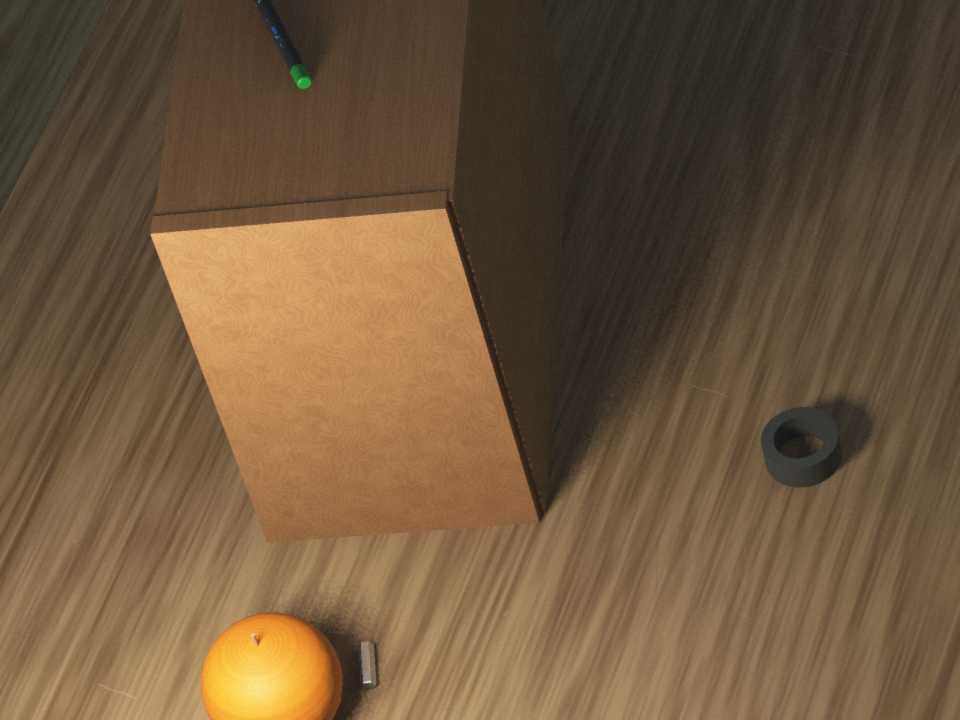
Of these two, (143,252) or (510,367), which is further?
(143,252)

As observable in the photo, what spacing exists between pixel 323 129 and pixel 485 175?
110 mm

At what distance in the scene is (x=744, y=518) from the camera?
2.662 meters

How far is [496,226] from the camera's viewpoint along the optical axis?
8.543 feet

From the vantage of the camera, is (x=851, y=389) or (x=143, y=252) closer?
(x=851, y=389)

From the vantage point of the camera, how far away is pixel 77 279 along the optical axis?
2.894 metres

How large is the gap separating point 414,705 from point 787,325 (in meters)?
0.350

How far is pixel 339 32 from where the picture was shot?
2575 mm

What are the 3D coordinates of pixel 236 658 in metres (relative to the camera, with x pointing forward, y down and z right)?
(2.572, 0.174, -0.142)

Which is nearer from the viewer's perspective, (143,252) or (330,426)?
(330,426)

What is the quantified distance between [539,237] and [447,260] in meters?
0.253

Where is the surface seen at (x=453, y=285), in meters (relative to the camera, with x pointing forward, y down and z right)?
(2.521, -0.043, -0.015)

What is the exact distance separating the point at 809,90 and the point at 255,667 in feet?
1.919

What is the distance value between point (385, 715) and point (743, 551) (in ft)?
0.777

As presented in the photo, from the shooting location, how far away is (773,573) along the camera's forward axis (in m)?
2.632

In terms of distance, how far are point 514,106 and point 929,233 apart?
0.285 metres

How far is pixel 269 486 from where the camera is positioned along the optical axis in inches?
105.41

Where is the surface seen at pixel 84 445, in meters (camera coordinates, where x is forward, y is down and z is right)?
(2.801, 0.054, -0.252)

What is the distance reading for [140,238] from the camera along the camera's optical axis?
9.536 ft

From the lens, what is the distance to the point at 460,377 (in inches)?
101.79

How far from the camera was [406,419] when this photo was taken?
2619 mm
